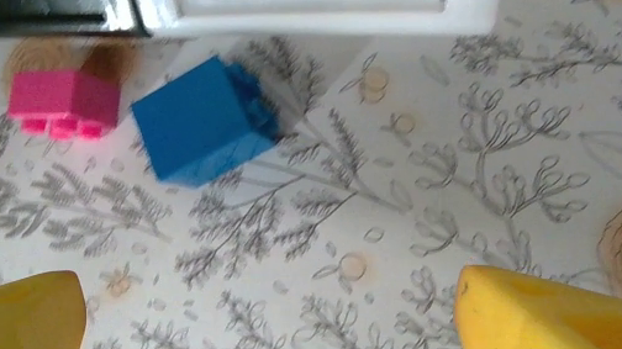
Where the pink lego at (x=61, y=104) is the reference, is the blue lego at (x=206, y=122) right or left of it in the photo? Right.
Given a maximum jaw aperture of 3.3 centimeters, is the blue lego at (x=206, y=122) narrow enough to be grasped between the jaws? Nope.
